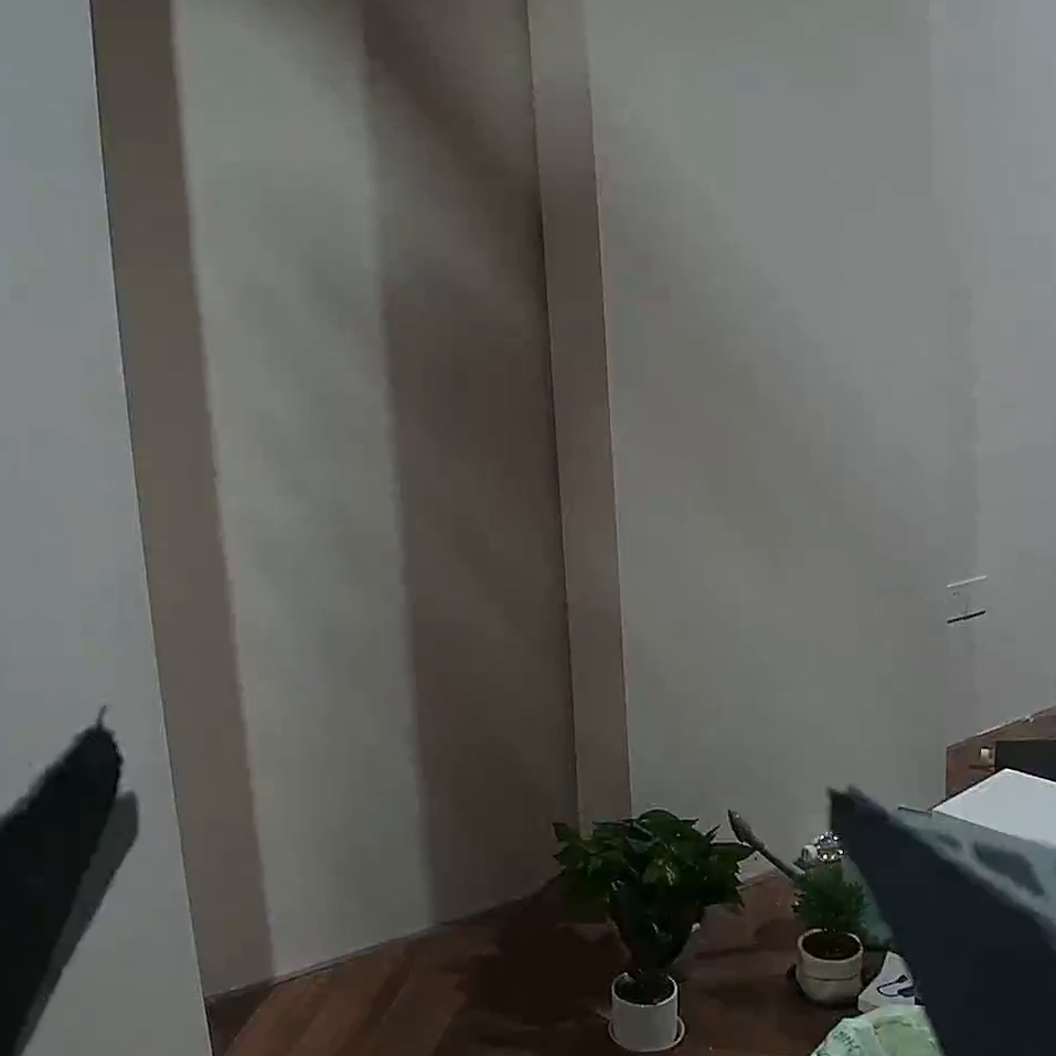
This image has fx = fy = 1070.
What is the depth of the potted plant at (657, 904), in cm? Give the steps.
Physical size: about 35.9 cm
Edges: (645, 812), (677, 1043)
Size in pixels = sqrt((677 - 645)^2 + (1043 - 812)^2) = 233 px
Depth = focal length * physical size / size in pixels = 1070 * 35.9 / 233 = 164.9 cm
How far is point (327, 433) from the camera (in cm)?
178.6
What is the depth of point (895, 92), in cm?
206.8
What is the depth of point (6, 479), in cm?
138.0
